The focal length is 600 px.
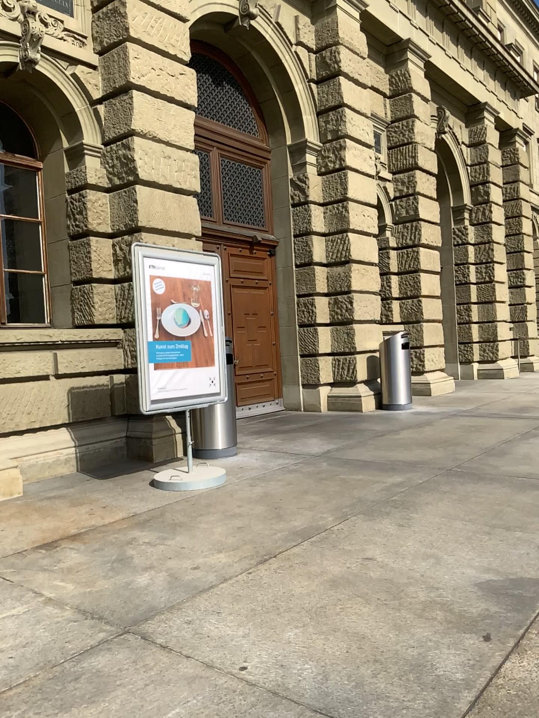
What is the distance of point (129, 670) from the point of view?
2232 millimetres

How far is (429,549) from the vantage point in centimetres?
321

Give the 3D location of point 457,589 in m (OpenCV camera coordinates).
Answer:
(0.86, 1.08, 2.72)

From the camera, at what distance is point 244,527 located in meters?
3.86

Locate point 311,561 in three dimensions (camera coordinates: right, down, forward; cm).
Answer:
(23, 112, 320)

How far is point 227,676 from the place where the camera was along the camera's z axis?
215 cm

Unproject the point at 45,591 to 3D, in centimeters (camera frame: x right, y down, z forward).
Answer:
(-109, 118, 292)

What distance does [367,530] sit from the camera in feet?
11.9

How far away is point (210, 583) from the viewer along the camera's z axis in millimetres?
2977

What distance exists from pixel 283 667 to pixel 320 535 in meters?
1.44

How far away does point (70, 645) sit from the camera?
7.97 feet

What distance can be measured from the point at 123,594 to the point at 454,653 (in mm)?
1541

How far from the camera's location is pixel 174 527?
12.9 ft

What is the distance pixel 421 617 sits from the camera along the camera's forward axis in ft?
8.18
